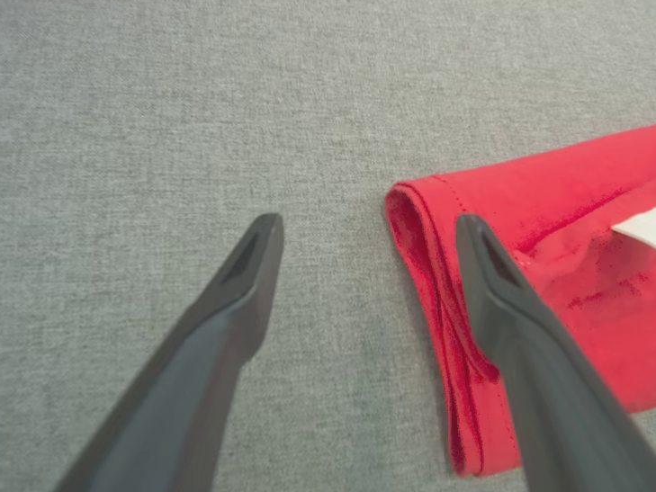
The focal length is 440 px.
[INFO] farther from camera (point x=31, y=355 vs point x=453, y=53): point x=453, y=53
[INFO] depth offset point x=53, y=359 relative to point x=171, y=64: -1.5 in
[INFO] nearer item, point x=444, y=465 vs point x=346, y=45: point x=444, y=465
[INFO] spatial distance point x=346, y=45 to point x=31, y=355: 6.5 in
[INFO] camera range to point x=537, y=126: 7.7 in
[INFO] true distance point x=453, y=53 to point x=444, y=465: 6.9 in
